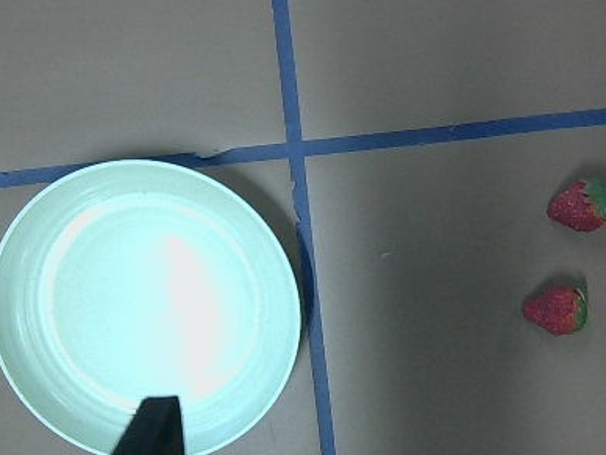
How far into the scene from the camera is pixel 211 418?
1.587ft

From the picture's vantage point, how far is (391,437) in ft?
1.614

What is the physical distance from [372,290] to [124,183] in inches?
6.71

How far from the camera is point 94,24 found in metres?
0.460

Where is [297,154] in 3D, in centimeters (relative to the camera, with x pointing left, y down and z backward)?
(0.3, -4.6, -46.4)

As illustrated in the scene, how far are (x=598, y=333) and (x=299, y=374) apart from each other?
20.0 cm

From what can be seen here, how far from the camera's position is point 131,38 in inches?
18.09

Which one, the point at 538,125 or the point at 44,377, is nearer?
the point at 538,125

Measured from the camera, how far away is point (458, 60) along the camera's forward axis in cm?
44.5

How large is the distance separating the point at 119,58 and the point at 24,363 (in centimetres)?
20.5

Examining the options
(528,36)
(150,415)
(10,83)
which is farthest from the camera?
(10,83)

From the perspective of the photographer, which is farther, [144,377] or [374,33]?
[144,377]

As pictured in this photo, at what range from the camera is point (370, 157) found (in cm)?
46.0

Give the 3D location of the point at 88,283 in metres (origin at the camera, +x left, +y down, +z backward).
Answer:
(0.139, 0.037, -0.483)

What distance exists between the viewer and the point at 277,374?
18.41 inches

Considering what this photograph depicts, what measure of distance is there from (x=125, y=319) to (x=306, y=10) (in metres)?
0.229

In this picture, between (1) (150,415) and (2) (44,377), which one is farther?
(2) (44,377)

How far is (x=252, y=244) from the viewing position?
46.1cm

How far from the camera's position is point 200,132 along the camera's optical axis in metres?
0.466

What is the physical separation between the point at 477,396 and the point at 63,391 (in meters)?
0.274

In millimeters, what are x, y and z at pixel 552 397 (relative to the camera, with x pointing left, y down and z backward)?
(-167, 114, -479)

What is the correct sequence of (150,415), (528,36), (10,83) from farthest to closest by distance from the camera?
(10,83) → (528,36) → (150,415)

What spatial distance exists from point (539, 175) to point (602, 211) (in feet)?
0.154
